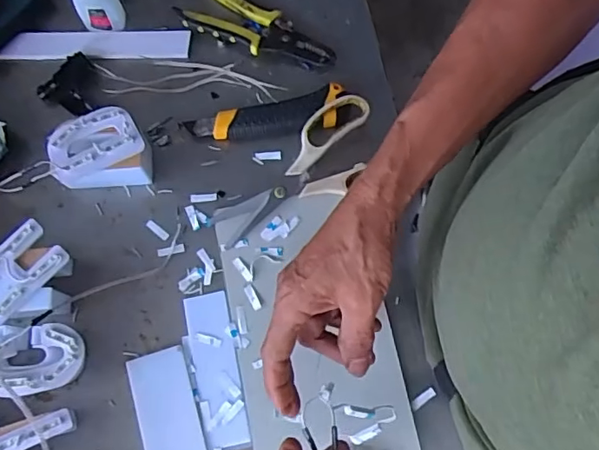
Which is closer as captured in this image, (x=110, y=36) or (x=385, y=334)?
(x=385, y=334)

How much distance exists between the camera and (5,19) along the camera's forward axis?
56.1cm

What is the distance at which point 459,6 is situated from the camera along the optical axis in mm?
1455

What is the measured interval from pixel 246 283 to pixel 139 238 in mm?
114

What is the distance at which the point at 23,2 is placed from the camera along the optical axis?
22.61 inches

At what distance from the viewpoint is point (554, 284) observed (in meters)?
0.260

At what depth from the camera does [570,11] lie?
347 mm

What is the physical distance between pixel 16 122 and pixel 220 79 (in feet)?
0.714

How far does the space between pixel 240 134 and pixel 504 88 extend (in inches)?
10.18

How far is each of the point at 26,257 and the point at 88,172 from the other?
0.091 meters

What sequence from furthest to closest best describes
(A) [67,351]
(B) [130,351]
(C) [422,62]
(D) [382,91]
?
1. (C) [422,62]
2. (D) [382,91]
3. (B) [130,351]
4. (A) [67,351]

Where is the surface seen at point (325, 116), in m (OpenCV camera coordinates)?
(0.026, -0.106, 0.528)

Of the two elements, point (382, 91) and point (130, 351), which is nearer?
point (130, 351)

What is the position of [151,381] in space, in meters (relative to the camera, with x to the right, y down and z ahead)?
(-0.130, 0.137, 0.471)

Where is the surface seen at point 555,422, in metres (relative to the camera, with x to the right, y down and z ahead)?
(0.125, 0.096, 0.262)

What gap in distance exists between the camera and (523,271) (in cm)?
27.2

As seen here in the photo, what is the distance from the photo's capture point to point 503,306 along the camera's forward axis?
0.283 m

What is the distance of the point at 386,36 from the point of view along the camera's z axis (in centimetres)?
143.0

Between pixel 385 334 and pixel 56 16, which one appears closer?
pixel 385 334

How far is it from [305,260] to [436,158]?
4.38 inches

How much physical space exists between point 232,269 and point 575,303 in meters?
0.313

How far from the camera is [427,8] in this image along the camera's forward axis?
1.444 m

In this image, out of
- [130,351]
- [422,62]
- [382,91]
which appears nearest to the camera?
[130,351]
